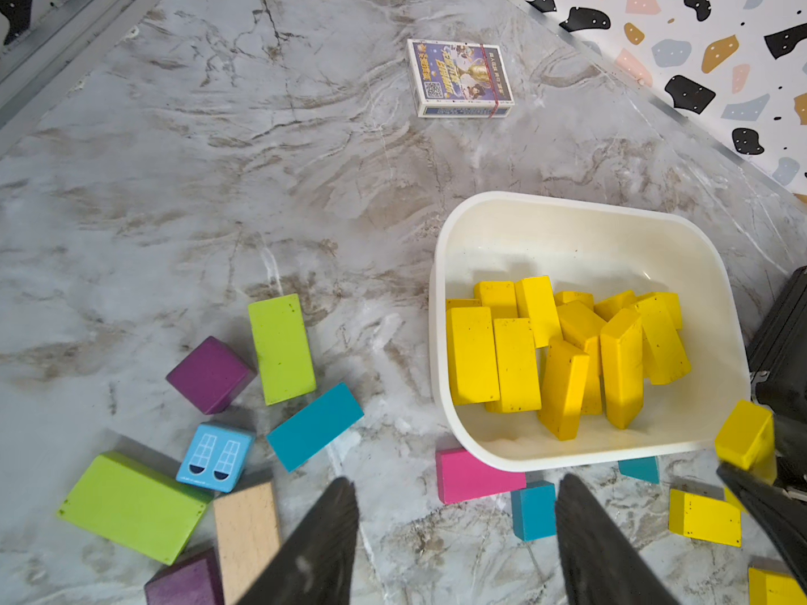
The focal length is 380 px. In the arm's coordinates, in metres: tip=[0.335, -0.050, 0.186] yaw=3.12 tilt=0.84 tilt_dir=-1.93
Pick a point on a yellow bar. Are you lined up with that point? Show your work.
Yellow bar: pixel (568, 362)
Where the gripper would land if lowered straight down: (368, 442)
Gap right in the image: about 0.121 m
Gap up in the image: about 0.047 m
Image right, in the arm's axes = (cos(yaw), sin(yaw)) = (cos(3.12), sin(3.12)) = (-1.000, 0.022)
Image up, in the arm's axes = (-sin(yaw), cos(yaw)) = (-0.022, -1.000)
Move = gap right * image right + gap up * image up = 0.121 * (-1.000, 0.022) + 0.047 * (-0.022, -1.000) = (-0.122, -0.044) m
Goal = tip + move = (0.335, -0.050) + (-0.122, -0.044) = (0.213, -0.094) m
Length of the move = sqrt((-0.122)^2 + (-0.044)^2) = 0.130 m
Lined up (within 0.02 m)? 0.130 >= 0.02, so no
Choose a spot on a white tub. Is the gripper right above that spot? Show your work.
White tub: pixel (602, 249)
Where the gripper would land if lowered straight down: (368, 442)
Gap right in the image: about 0.187 m
Gap up in the image: about 0.143 m
Image right, in the arm's axes = (cos(yaw), sin(yaw)) = (cos(3.12), sin(3.12)) = (-1.000, 0.022)
Image up, in the arm's axes = (-sin(yaw), cos(yaw)) = (-0.022, -1.000)
Move = gap right * image right + gap up * image up = 0.187 * (-1.000, 0.022) + 0.143 * (-0.022, -1.000) = (-0.190, -0.139) m
Goal = tip + move = (0.335, -0.050) + (-0.190, -0.139) = (0.145, -0.189) m
Length of the move = sqrt((-0.190)^2 + (-0.139)^2) = 0.235 m
Lined up (within 0.02 m)? 0.235 >= 0.02, so no
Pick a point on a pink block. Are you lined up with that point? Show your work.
Pink block: pixel (470, 478)
Where the gripper would land if lowered straight down: (368, 442)
Gap right in the image: about 0.065 m
Gap up in the image: about -0.022 m
Image right, in the arm's axes = (cos(yaw), sin(yaw)) = (cos(3.12), sin(3.12)) = (-1.000, 0.022)
Image up, in the arm's axes = (-sin(yaw), cos(yaw)) = (-0.022, -1.000)
Move = gap right * image right + gap up * image up = 0.065 * (-1.000, 0.022) + (-0.022) * (-0.022, -1.000) = (-0.065, 0.023) m
Goal = tip + move = (0.335, -0.050) + (-0.065, 0.023) = (0.270, -0.027) m
Length of the move = sqrt((-0.065)^2 + 0.023^2) = 0.069 m
Lined up (within 0.02 m)? 0.069 >= 0.02, so no
